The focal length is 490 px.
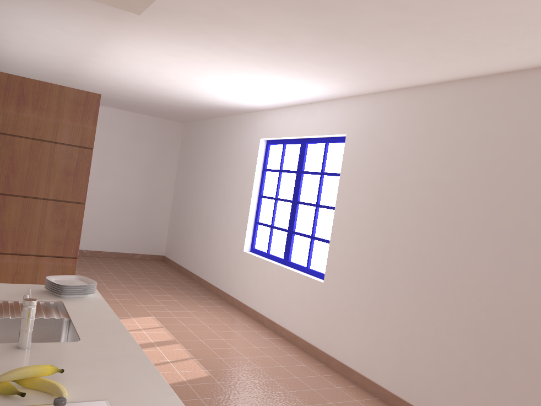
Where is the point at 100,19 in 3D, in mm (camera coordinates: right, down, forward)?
(-1182, -1280, 3393)

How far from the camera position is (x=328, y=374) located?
13.9 feet

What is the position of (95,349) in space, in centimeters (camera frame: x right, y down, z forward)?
(-65, 55, 181)

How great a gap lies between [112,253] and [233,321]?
3663mm

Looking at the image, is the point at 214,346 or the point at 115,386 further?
the point at 214,346

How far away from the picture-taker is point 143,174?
8.45 m

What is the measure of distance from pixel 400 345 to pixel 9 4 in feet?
12.3

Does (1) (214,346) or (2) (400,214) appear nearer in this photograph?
(2) (400,214)

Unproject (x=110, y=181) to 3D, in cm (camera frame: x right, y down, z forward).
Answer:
(-269, -36, 818)

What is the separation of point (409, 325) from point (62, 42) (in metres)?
3.70

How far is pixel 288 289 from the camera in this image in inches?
204

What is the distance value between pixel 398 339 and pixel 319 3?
2.53m

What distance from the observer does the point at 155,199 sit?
858 cm

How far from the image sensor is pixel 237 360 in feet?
13.9

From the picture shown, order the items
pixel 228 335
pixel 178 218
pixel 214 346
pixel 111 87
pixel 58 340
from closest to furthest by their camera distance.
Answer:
1. pixel 58 340
2. pixel 214 346
3. pixel 228 335
4. pixel 111 87
5. pixel 178 218

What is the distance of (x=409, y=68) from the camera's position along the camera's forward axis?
3.46m

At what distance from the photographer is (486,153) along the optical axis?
3.31 metres

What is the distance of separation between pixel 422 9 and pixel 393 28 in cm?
33

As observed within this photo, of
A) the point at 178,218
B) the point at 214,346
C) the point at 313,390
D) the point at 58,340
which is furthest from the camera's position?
the point at 178,218

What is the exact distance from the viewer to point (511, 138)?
3.16m

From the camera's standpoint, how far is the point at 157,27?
3.40 m

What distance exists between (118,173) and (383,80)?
5.59m

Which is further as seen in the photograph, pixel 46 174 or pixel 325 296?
pixel 325 296
